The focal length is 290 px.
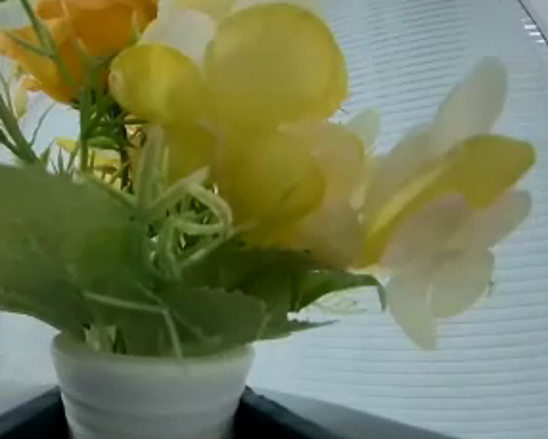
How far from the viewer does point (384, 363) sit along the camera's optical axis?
1.666ft

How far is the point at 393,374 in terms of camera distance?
499 mm

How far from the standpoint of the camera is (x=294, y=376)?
54.7 centimetres

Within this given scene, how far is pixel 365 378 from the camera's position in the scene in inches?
20.12

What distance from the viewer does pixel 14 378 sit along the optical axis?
2.627 ft

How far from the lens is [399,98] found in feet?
1.89

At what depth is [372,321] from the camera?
1.742 feet

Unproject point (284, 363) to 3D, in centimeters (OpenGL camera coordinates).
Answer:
(3.4, -28.2, -55.9)

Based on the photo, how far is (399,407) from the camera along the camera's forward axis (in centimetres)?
48.1

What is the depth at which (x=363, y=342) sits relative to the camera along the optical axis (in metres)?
0.53
